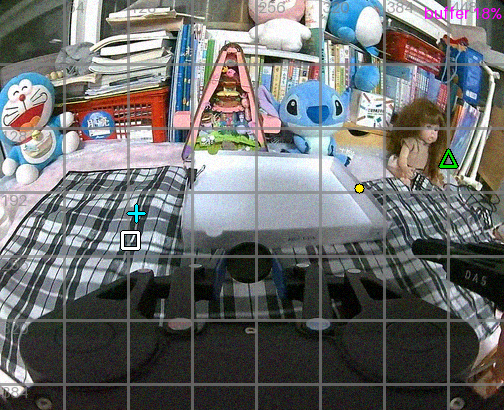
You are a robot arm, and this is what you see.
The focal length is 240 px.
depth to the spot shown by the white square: 28 cm
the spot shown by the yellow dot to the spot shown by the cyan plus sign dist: 38 cm
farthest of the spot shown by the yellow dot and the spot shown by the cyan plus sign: the spot shown by the yellow dot
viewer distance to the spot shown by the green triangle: 59 cm
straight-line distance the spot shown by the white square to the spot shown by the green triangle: 92 cm
